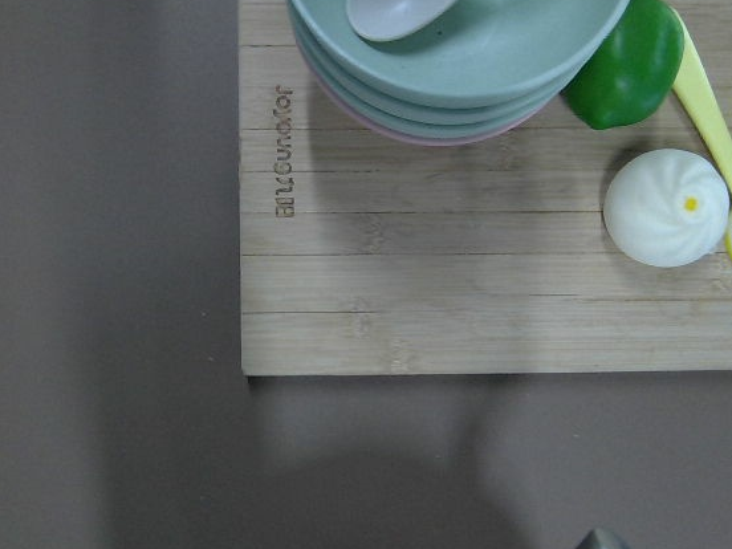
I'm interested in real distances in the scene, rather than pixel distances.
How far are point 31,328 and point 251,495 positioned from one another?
0.154m

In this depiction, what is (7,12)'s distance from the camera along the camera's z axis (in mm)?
339

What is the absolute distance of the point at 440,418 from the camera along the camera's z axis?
13.51 inches

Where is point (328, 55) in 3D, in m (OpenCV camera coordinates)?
(-0.014, -0.083, 0.231)

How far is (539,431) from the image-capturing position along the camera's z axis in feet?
1.127

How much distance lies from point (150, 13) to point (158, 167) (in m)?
0.086

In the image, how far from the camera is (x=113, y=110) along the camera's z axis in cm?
34.0

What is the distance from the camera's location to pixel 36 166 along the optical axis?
0.340 meters

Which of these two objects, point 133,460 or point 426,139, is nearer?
point 426,139

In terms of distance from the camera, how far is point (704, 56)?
33.3cm

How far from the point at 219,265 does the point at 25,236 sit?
0.359 ft

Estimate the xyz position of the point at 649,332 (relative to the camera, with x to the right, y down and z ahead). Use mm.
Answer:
(152, 31, 330)

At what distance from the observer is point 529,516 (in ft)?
1.130

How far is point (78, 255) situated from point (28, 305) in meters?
0.040

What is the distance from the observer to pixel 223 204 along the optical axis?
0.341m

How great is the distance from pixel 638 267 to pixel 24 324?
0.338m

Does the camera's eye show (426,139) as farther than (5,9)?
No

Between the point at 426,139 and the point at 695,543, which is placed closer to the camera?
the point at 426,139

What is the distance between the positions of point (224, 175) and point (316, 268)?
2.96 inches

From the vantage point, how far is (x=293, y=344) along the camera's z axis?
327 mm

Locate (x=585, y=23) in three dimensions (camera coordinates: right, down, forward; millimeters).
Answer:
(84, -96, 234)
